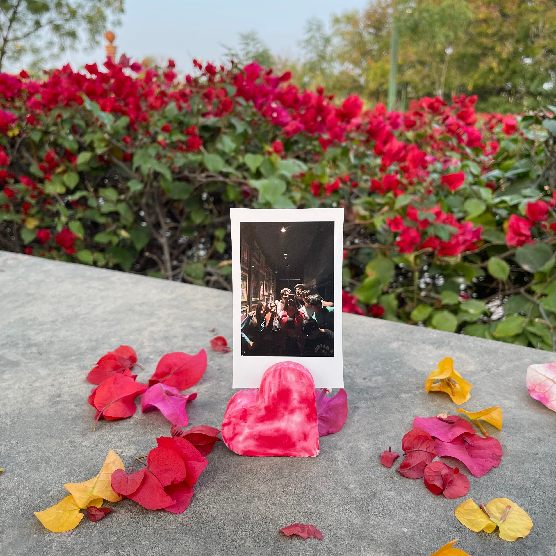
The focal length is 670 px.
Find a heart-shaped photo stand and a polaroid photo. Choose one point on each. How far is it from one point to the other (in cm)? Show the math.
Heart-shaped photo stand: pixel (274, 415), depth ≈ 31.3 cm
Polaroid photo: pixel (287, 292), depth ≈ 32.1 cm
Offset in the image plane ≈ 5.8 cm
Depth offset = 32.1 - 31.3 = 0.8 cm
Straight-line distance = sqrt(offset in the image plane^2 + depth offset^2) = sqrt(5.8^2 + 0.8^2) = 5.9 cm
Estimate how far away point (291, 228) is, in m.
0.318
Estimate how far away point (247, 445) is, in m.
0.311
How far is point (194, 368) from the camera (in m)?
0.366
